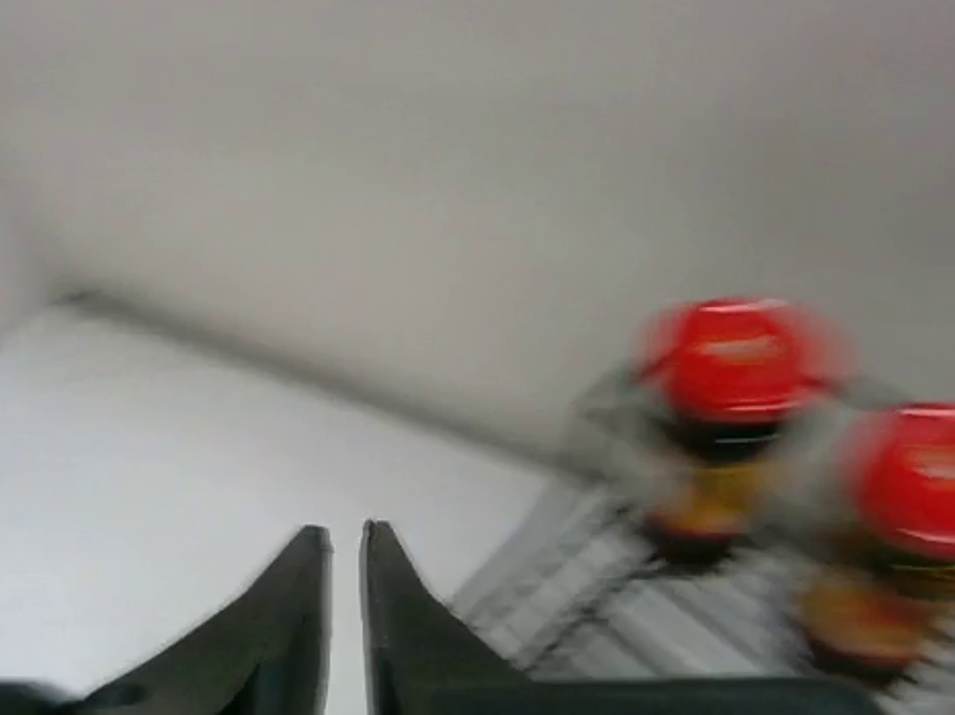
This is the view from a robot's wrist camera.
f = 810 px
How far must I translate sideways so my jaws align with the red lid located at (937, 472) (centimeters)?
right 20
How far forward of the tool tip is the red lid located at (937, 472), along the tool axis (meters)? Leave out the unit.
0.08
